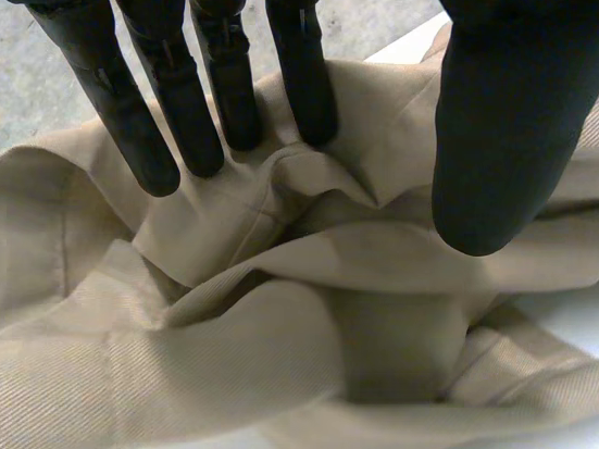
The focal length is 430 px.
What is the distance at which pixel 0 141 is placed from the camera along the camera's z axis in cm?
53.9

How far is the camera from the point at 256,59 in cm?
64.5

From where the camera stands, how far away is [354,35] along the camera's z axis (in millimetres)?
701

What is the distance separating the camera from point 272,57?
0.65m

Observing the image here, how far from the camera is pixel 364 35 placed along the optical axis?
708mm

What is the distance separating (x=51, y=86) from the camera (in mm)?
546

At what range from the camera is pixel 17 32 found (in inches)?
20.30

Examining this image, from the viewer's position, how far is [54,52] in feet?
1.76

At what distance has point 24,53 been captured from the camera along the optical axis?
1.720 ft
